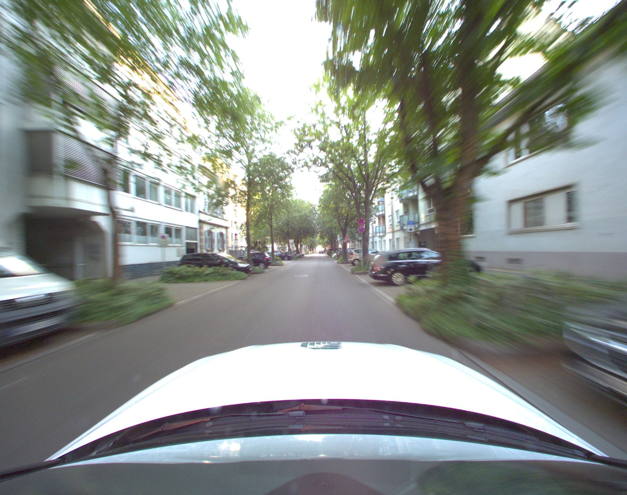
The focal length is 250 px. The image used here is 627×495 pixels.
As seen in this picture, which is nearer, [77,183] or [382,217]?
[77,183]

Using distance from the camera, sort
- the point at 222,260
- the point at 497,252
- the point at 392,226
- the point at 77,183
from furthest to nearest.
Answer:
the point at 392,226
the point at 222,260
the point at 497,252
the point at 77,183

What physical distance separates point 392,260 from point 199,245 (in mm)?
19117

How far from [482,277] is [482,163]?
7.44 ft

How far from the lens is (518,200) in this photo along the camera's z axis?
1092cm

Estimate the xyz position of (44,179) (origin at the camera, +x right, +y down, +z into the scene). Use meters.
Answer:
(-10.46, -2.60, 9.89)

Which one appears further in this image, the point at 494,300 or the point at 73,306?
the point at 73,306

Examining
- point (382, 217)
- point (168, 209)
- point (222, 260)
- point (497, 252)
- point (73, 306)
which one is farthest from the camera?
point (382, 217)

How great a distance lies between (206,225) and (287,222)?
18195 millimetres

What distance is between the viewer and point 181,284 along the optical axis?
39.6 ft

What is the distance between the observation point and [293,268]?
2020 centimetres

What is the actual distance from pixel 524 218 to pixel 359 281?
25.0 feet

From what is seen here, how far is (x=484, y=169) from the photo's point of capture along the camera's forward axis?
514cm

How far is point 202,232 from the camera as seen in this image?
23618mm

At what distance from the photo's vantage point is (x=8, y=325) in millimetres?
3743

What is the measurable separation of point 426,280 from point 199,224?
22.2 m

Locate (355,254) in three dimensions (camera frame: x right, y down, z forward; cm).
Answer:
(397, 64, 2311)

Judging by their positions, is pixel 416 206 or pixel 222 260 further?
pixel 416 206

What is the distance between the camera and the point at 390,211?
3038 cm

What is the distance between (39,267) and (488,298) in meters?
8.57

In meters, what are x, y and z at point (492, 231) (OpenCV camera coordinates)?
(9.09, -0.78, 12.52)

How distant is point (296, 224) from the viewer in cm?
4392

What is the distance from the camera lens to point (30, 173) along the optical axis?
9800 mm
